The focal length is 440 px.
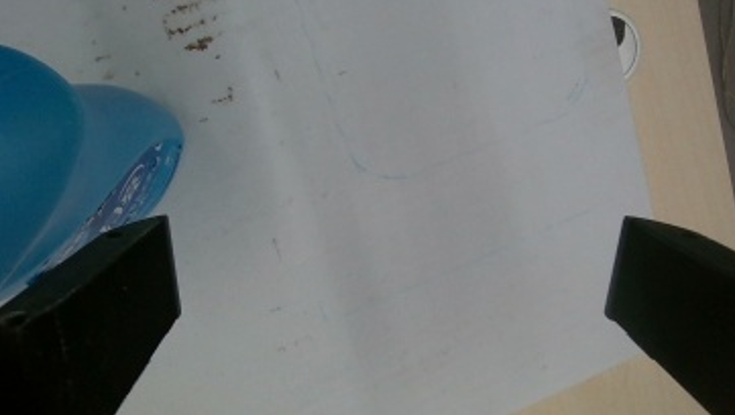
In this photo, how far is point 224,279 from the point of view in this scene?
27.4cm

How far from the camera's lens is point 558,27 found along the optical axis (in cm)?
29.9

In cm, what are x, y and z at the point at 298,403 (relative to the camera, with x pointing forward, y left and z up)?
(29.4, 4.7, -13.1)

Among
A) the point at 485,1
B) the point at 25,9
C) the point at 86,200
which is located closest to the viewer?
the point at 86,200

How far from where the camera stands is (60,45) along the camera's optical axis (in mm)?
238

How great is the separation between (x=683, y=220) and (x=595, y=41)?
0.520ft

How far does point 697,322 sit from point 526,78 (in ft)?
0.82

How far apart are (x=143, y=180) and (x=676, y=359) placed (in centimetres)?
20.2

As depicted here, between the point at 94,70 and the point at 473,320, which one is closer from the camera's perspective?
the point at 94,70

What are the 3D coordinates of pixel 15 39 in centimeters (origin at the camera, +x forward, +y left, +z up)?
(23.3, 19.4, 9.3)

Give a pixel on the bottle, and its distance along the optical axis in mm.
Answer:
[11,165], 105 mm

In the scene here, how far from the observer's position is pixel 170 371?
274 millimetres

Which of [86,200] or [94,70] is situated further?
[94,70]

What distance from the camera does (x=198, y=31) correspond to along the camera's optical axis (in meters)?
0.25

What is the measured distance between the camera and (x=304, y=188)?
27.7cm

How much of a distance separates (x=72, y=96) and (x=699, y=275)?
15.1 centimetres

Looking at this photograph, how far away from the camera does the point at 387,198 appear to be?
0.948ft

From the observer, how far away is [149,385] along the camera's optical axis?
27.3 cm
